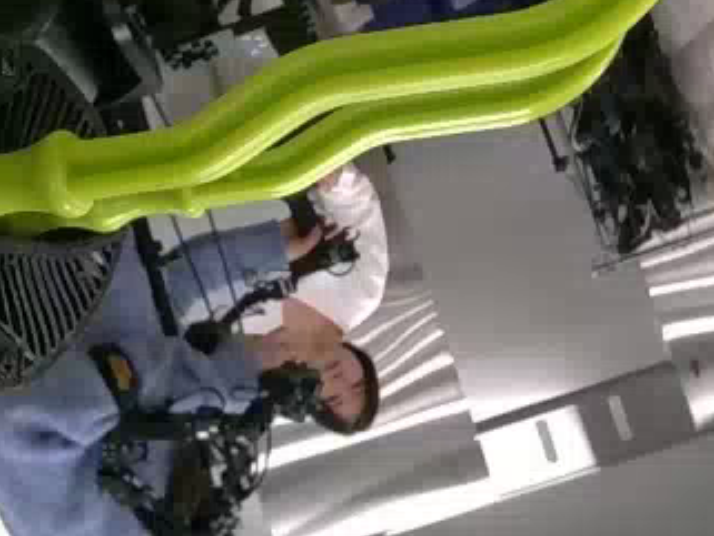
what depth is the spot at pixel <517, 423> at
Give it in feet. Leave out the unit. 12.8
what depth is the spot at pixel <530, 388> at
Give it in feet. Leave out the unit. 12.8
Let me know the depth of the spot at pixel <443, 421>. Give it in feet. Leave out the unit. 12.8
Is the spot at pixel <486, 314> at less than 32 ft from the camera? Yes.
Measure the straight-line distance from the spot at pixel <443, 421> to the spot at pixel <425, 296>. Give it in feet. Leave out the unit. 1.8
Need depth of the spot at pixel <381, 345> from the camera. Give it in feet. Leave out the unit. 12.9
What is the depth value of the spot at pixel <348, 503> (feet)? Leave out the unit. 13.2
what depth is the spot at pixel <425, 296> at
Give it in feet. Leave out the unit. 12.8
